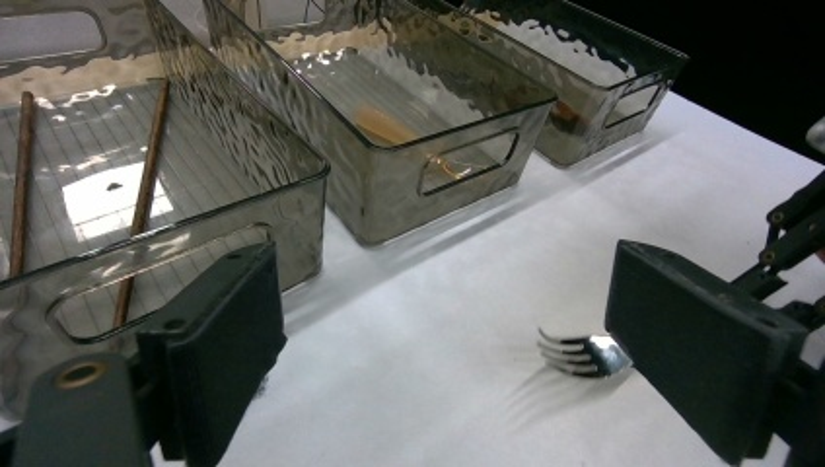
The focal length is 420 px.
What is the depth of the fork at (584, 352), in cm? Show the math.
Physical span ≈ 2.1 cm
Edge pixels: (582, 376), (586, 338)
Apparent span = √((586 − 582)² + (376 − 338)²) = 38 px
Distance from the camera = focal length × physical span / apparent span = 420 × 2.1 / 38 = 23.2 cm
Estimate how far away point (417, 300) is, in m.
0.243
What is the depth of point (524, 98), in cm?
30.5
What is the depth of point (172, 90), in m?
0.346
